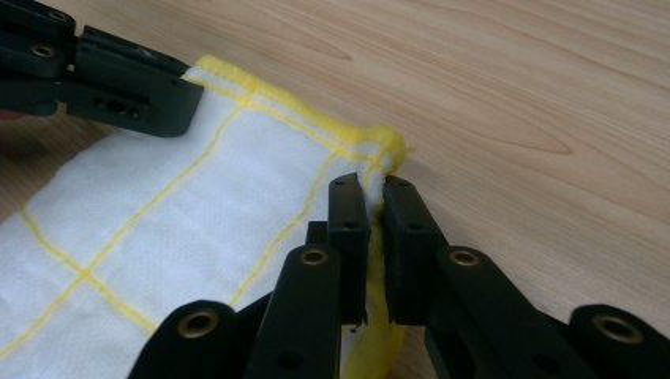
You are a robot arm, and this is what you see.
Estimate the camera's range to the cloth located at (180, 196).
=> 10.6 cm
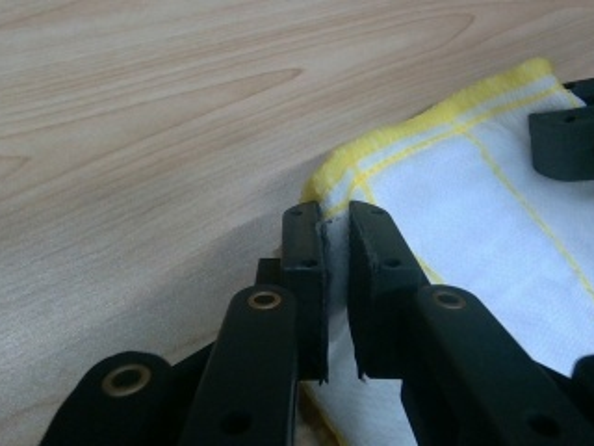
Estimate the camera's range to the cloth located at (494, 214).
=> 11.7 cm
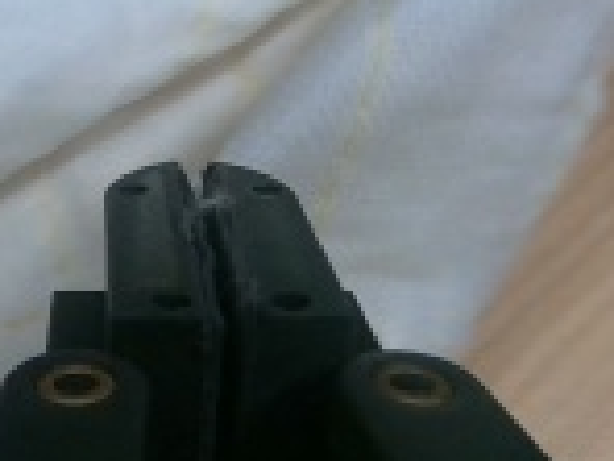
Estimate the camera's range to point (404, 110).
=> 15.1 cm
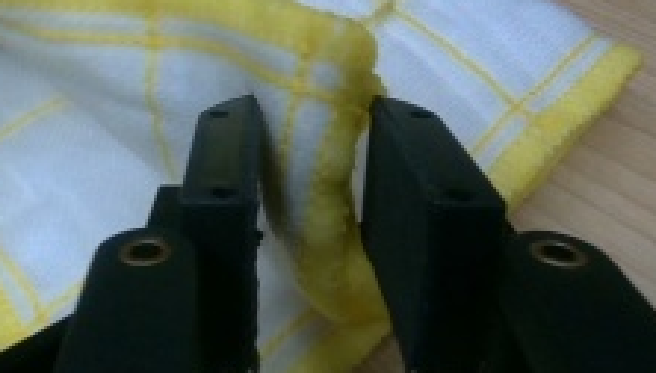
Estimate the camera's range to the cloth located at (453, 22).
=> 14.2 cm
